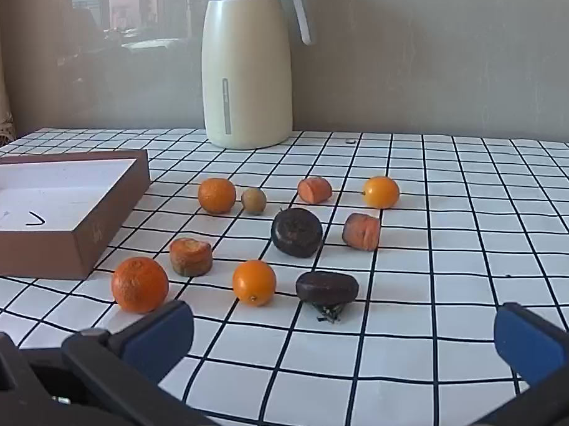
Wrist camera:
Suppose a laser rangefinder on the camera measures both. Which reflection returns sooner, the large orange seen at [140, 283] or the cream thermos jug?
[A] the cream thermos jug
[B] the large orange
B
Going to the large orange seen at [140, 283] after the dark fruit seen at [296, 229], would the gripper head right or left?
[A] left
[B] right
A
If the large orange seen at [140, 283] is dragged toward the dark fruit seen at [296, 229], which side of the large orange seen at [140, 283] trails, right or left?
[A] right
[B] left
B
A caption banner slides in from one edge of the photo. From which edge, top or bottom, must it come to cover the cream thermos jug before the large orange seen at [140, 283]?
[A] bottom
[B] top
B
